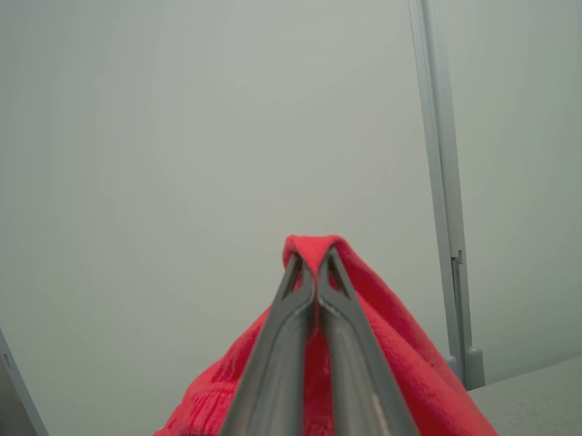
How far is the spot at pixel (64, 344) from where the picture was taken?
1: 24.8 inches 2: 45.1 inches
1
How far is the spot at pixel (402, 269) from where the picture was taken?
1: 37.5 inches 2: 25.0 inches
2
How far is the spot at pixel (476, 263) from where the picture was taken?
1: 25.3 inches 2: 8.0 inches 3: 44.9 inches 4: 14.3 inches
1
How far is the spot at pixel (257, 220) from where the picture was taken?
1: 24.0 inches 2: 110.8 inches 3: 238.2 inches 4: 51.6 inches
1
How far is the spot at pixel (511, 324) from where the picture was taken?
1: 44.8 inches 2: 26.2 inches 3: 130.9 inches 4: 76.6 inches
2
How far is the spot at pixel (428, 26) from where the picture was taken?
1: 6.0 inches 2: 22.0 inches 3: 11.5 inches
2
